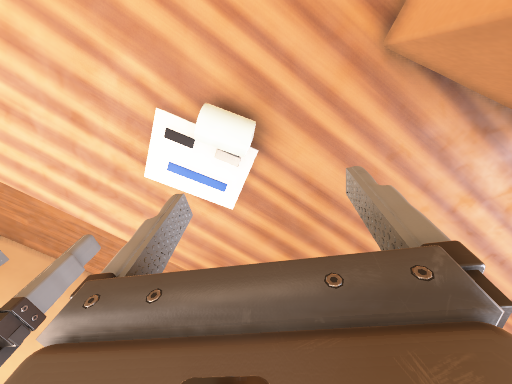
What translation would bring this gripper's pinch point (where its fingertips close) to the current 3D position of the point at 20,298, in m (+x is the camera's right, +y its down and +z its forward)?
(-0.175, 0.076, 0.004)

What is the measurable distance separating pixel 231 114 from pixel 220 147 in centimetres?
4.5

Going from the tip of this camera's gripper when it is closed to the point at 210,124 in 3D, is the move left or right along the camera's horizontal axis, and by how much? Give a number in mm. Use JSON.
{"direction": "left", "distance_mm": 62}

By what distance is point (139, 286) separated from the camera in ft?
0.220

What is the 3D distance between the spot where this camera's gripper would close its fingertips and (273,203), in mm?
231

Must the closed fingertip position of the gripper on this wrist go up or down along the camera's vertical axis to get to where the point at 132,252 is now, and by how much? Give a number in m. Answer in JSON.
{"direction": "down", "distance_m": 0.028}

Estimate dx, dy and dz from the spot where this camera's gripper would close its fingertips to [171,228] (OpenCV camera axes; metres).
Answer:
(-0.057, 0.021, -0.020)

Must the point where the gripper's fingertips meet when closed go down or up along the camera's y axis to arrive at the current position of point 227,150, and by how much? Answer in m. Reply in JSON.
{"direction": "up", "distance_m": 0.057}

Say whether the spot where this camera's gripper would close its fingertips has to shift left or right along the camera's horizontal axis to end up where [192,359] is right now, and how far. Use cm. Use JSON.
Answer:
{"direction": "left", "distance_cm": 1.8}

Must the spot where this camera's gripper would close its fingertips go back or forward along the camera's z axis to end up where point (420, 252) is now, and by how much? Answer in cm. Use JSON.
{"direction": "back", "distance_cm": 9.5}

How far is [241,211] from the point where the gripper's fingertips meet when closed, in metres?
0.245

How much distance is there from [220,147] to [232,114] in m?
0.045

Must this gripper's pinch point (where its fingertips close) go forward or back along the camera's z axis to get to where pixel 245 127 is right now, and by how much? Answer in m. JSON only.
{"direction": "forward", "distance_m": 0.125}

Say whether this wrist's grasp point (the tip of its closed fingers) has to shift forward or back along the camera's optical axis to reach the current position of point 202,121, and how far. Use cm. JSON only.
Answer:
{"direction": "forward", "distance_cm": 11.8}

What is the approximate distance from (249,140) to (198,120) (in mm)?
68

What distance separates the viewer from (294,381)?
0.039 metres

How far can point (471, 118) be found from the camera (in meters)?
0.298

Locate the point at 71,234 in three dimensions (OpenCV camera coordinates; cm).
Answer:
(-124.0, 28.6, 146.1)

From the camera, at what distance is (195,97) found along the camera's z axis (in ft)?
0.998

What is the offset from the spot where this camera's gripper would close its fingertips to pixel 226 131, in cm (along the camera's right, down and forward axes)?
(-4.2, -7.7, 12.2)
